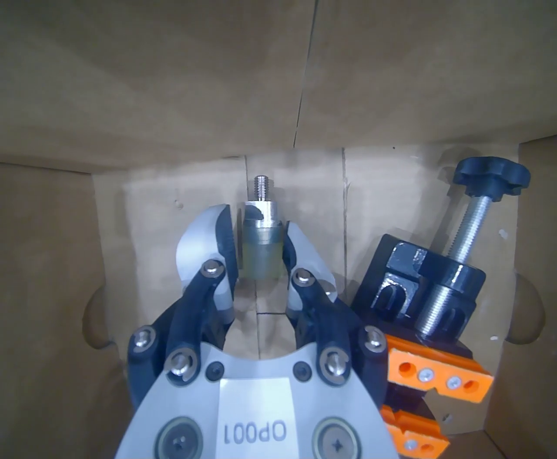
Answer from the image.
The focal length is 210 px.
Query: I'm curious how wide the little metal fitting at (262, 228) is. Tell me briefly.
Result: Just about 2.3 cm.
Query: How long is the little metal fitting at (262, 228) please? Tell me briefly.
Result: It's 6.1 cm long.
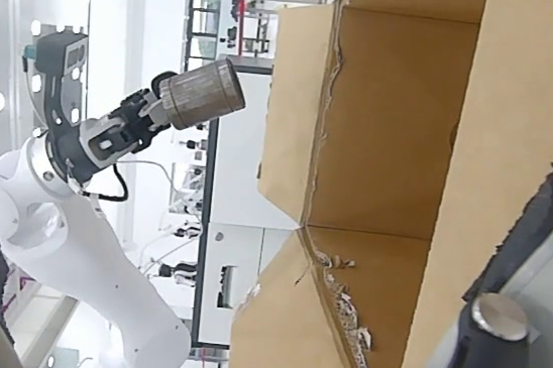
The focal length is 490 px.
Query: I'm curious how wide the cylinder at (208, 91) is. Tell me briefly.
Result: Just about 5.1 cm.
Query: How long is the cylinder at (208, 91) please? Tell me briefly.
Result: It's 7.4 cm long.
